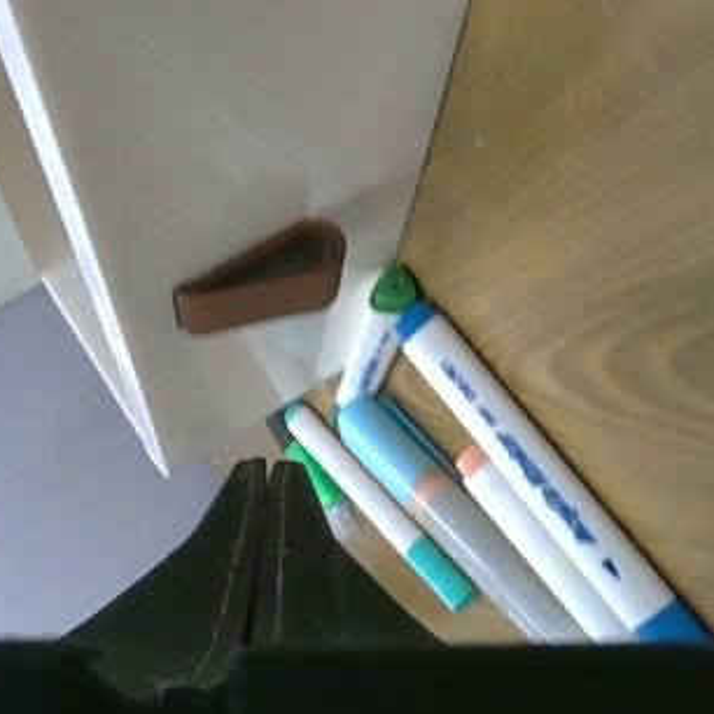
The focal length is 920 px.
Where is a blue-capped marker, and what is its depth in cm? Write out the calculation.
Position in the image: (439, 353)
Edges: (526, 503), (569, 468)
Size in the image = √((569 - 526)² + (503 - 468)²) = 55 px
Physical size ≈ 1.3 cm
Depth = focal length · physical size / size in the image = 920 · 1.3 / 55 = 21.7 cm
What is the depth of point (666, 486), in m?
0.18
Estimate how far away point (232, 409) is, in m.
0.27
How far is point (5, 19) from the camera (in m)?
0.11
